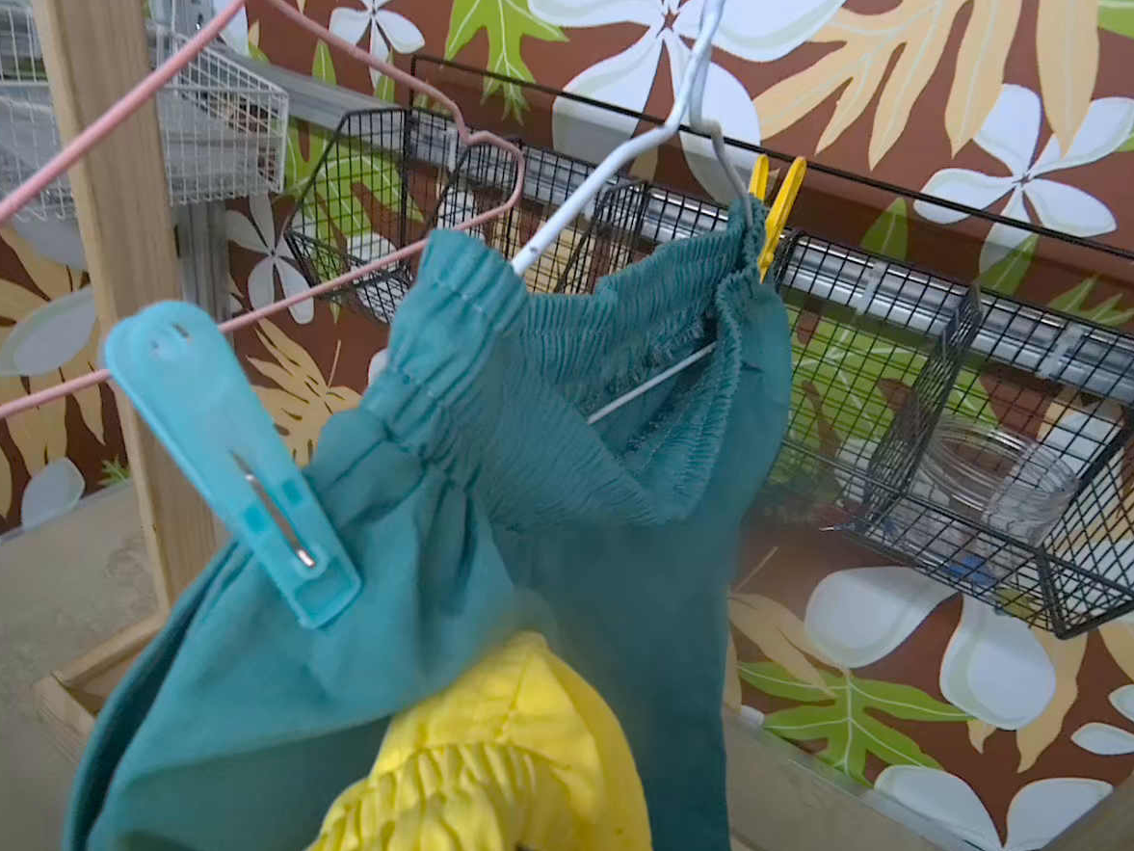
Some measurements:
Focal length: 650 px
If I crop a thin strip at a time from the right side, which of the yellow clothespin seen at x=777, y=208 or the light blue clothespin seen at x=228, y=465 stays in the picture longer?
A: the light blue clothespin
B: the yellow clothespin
A: the light blue clothespin
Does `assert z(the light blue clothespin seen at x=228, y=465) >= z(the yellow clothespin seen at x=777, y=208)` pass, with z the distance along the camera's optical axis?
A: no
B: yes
A: no
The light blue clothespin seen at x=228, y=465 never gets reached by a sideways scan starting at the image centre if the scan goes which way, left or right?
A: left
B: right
B: right
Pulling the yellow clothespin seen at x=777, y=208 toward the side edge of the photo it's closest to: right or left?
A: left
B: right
B: right
